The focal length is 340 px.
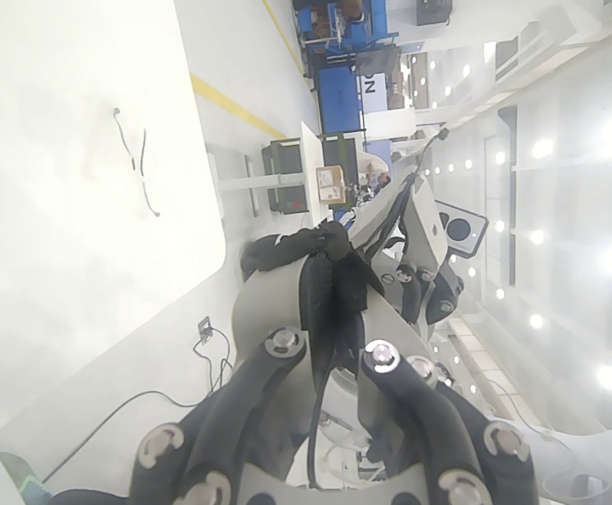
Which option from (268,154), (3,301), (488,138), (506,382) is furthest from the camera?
(488,138)

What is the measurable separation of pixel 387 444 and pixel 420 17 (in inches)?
239.01

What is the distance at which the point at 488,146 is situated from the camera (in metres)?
5.91

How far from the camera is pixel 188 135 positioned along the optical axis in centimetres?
53.3

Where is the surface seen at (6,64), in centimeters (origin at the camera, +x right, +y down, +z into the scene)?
(-21.3, -13.4, 28.0)

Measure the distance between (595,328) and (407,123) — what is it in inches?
168.23

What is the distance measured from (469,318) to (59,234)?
7.06 metres

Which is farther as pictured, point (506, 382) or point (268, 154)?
point (506, 382)

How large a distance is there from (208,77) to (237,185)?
713mm

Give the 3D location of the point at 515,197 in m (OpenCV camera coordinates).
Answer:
(3.422, -0.872, 5.225)

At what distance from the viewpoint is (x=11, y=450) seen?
2.955ft

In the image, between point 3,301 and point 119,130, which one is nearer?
point 3,301

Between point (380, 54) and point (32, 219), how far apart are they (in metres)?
6.21

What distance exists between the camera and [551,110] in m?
4.57

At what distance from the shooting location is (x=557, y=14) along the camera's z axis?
406.5 centimetres

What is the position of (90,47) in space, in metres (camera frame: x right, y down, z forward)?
(-0.204, -0.196, 0.366)

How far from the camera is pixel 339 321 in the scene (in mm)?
136

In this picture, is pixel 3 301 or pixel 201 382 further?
pixel 201 382

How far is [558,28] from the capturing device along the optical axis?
4040 mm

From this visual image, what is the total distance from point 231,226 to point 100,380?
1329 millimetres

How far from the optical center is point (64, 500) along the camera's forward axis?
2.681ft

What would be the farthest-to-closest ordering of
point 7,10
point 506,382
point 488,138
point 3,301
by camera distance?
1. point 488,138
2. point 506,382
3. point 7,10
4. point 3,301

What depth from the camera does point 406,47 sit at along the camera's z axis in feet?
17.61
